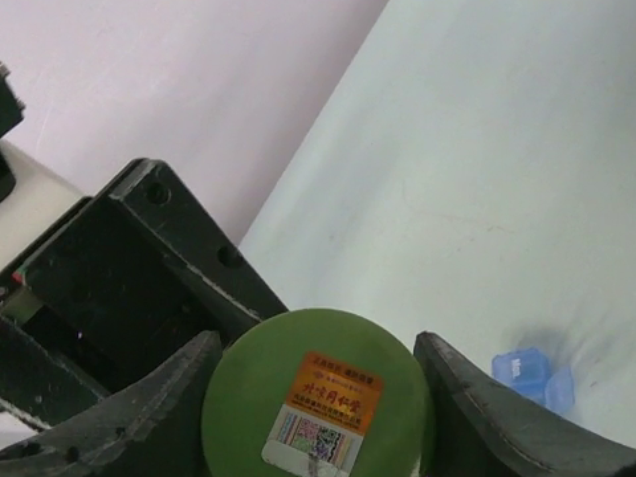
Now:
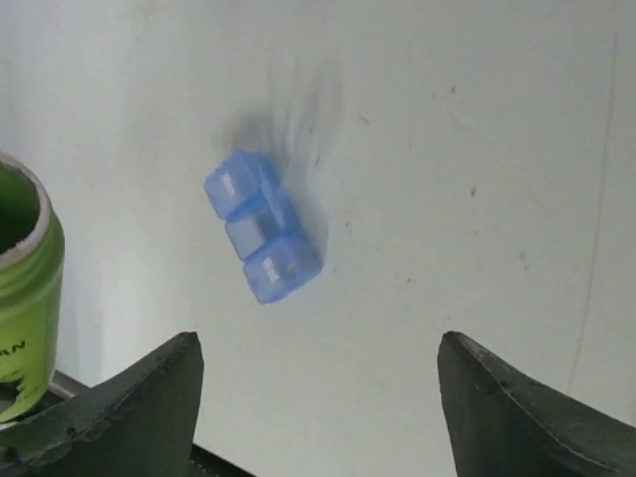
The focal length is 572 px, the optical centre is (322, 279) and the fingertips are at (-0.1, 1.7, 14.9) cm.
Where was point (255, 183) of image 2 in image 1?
[541, 375]
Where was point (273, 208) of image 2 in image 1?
[545, 397]
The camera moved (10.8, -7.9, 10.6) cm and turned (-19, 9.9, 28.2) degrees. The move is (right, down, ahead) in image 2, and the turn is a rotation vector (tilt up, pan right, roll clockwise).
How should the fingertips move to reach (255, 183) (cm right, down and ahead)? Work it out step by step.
Same point in image 1: (541, 375)
Lens distortion: small
With the camera's turn undone = (541, 375) rotated by (19, -9.9, -28.2) degrees = (414, 101)
Disparity in x = 414 - 255 = 159 px
Pixels from centre = 414 - 322 = 92 px
Depth = (focal length · move right - pixels from centre · move ahead) / disparity = (572 · 10.8 - 92 · 10.6) / 159 = (6177.6 - 975.2) / 159 = 5202.4 / 159 = 32.7 cm
Right of the camera = (x - centre x) · depth / focal length = (255 - 322) · 32.7 / 572 = -3.8 cm
Down from the camera = (y - centre y) · depth / focal length = (183 - 279) · 32.7 / 572 = -5.5 cm
Offset = (right, down, depth) - fingertips = (-3.8, -5.5, 32.7) - (-0.1, 1.7, 14.9) = (-3.7, -7.2, 17.8) cm
Between the fingers? no
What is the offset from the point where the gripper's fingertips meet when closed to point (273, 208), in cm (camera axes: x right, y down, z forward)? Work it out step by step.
Same point in image 1: (545, 397)
Lens distortion: small
With the camera's turn undone = (545, 397) rotated by (19, -9.9, -28.2) degrees = (425, 119)
Disparity in x = 425 - 273 = 152 px
Pixels from centre = 425 - 322 = 103 px
Depth = (focal length · move right - pixels from centre · move ahead) / disparity = (572 · 10.8 - 103 · 10.6) / 152 = (6177.6 - 1091.8) / 152 = 5085.8 / 152 = 33.5 cm
Right of the camera = (x - centre x) · depth / focal length = (273 - 322) · 33.5 / 572 = -2.9 cm
Down from the camera = (y - centre y) · depth / focal length = (208 - 279) · 33.5 / 572 = -4.2 cm
Offset = (right, down, depth) - fingertips = (-2.9, -4.2, 33.5) - (-0.1, 1.7, 14.9) = (-2.8, -5.9, 18.6) cm
Between the fingers? no
